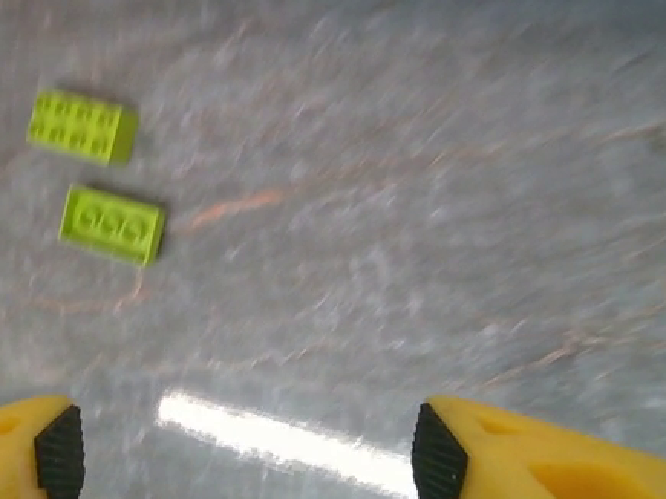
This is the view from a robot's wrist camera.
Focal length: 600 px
[request] To centre the green brick at (118, 225) in the photo, should the green brick at (118, 225) be slid right or left, as seen from the camera?
[reply] right
[request] If only the left half of the picture were kept, would the green brick at (118, 225) be cropped out?
[reply] no
